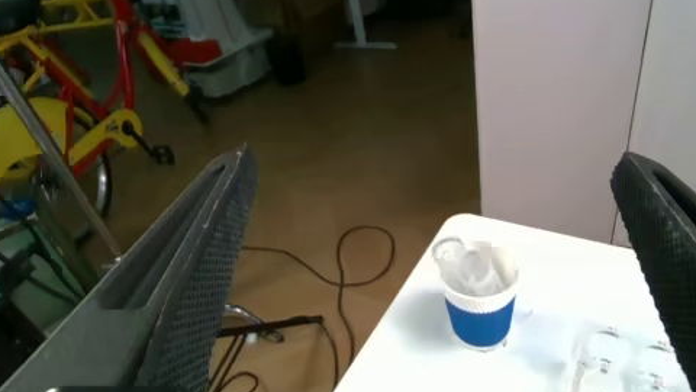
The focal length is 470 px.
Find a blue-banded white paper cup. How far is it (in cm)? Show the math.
Location: (480, 314)
Edge pixels: (444, 290), (514, 302)
Apparent span = sqrt((514 - 444)^2 + (302 - 290)^2) = 71 px
Physical span: about 6.4 cm
Distance from the camera = focal length * physical span / apparent span = 470 * 6.4 / 71 = 42.4 cm
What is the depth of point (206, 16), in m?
3.261
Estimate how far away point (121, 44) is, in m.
2.419
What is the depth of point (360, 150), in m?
2.294
